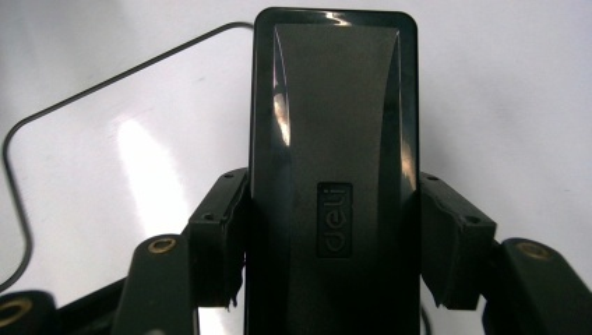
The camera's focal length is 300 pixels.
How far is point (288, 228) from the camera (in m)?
0.077
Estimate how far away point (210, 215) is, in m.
0.066
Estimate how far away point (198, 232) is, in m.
0.063
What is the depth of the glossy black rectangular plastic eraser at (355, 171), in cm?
7.9
